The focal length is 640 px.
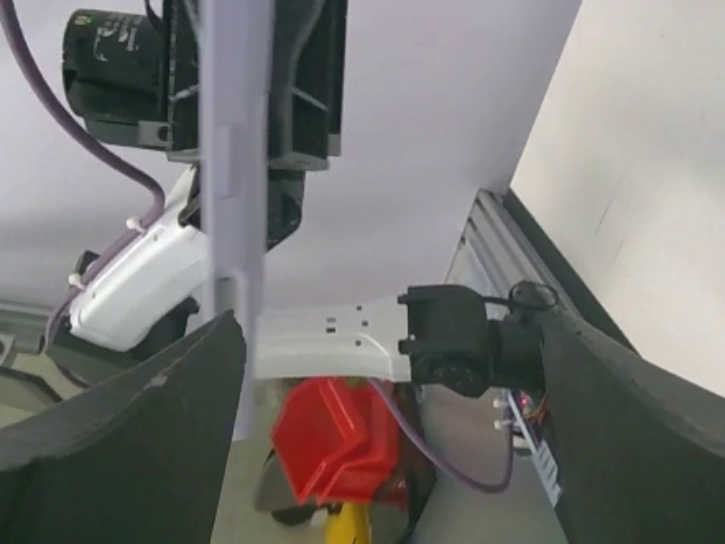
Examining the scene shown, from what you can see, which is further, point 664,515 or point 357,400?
point 357,400

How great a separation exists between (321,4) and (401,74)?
0.560 m

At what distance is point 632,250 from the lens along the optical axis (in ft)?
1.669

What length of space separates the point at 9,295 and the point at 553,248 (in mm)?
688

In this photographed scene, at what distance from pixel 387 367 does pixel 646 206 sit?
0.249m

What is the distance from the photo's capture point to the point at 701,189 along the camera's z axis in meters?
0.441

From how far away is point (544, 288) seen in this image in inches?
24.57

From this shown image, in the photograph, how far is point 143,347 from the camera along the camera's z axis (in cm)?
51.8

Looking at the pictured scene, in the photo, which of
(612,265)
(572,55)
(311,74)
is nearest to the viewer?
(311,74)

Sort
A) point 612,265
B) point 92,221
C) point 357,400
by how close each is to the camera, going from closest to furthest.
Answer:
point 612,265 < point 92,221 < point 357,400

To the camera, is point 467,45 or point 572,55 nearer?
point 572,55

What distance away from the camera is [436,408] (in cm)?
85.2

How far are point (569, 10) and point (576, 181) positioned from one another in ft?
0.828

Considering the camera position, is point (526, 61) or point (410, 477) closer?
point (526, 61)

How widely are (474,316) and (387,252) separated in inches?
13.81

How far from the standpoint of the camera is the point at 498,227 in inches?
29.83

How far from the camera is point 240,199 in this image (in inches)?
5.92

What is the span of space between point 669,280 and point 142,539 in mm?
447

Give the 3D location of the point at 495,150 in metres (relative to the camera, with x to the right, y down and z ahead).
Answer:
(0.174, -0.159, 0.823)

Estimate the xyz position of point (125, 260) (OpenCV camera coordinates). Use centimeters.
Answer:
(-16.1, -0.8, 44.8)

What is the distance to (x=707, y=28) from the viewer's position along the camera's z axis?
0.460 meters

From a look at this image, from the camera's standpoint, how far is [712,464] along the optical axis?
0.225 ft

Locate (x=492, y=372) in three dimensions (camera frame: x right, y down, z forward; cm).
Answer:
(11.1, 8.5, 54.5)
